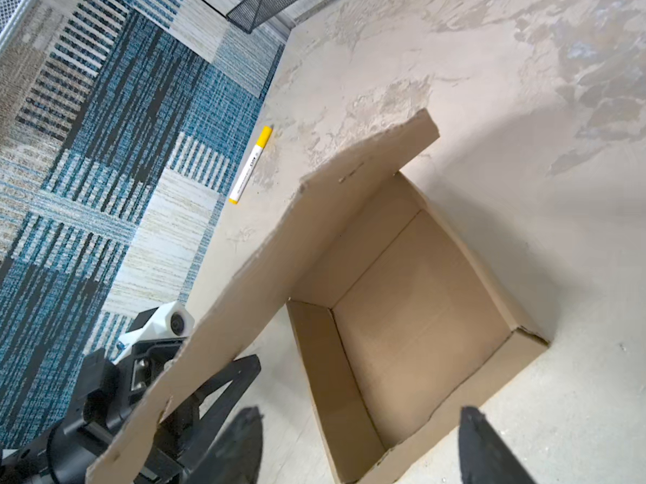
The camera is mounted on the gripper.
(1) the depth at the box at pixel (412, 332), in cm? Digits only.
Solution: 29.0
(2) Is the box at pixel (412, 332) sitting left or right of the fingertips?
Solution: right
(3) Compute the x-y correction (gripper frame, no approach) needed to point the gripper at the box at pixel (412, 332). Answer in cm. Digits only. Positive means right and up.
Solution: 4.6, -11.5
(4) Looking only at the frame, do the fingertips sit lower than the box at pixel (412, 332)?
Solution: yes
